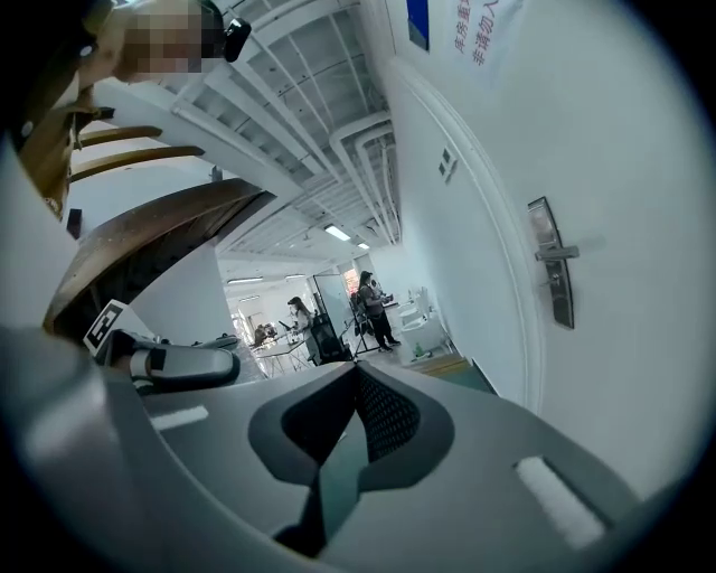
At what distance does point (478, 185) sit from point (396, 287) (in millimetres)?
4315

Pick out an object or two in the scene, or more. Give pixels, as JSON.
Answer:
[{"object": "lock plate", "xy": [553, 263]}]

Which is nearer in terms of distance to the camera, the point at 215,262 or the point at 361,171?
the point at 361,171

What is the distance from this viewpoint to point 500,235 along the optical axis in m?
0.470

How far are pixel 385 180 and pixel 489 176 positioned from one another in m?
1.659

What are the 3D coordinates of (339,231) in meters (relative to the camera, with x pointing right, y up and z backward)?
(-0.359, 0.993, -3.117)

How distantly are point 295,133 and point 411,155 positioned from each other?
90.4 centimetres

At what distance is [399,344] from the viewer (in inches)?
125.23

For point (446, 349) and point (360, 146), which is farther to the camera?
point (446, 349)

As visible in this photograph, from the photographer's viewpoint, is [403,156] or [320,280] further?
[320,280]

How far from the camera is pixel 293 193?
67.14 inches

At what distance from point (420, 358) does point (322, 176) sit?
2728 mm

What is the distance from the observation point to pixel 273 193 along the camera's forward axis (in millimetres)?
1567

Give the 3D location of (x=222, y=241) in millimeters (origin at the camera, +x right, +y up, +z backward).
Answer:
(-1875, 581, -1924)

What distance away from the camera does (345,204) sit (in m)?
2.696

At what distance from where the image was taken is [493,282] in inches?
25.79

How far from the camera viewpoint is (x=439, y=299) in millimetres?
2400

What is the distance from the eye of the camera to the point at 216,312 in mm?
1788
